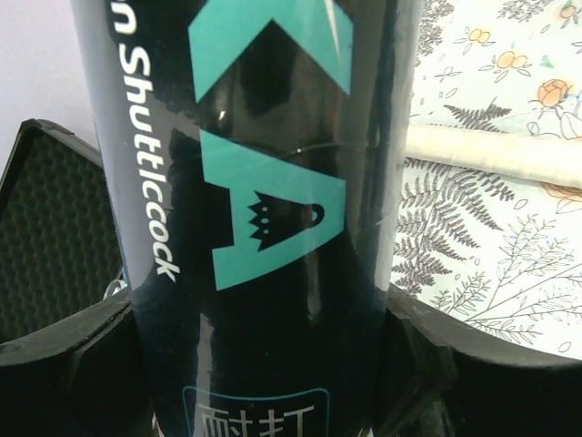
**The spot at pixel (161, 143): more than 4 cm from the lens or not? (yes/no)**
yes

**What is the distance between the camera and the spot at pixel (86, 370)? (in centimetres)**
6.9 cm

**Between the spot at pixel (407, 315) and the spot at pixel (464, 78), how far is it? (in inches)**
10.8 in

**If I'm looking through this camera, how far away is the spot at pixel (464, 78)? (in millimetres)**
308 mm

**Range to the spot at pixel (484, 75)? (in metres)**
0.299 m

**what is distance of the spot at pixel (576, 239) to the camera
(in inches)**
9.4 in

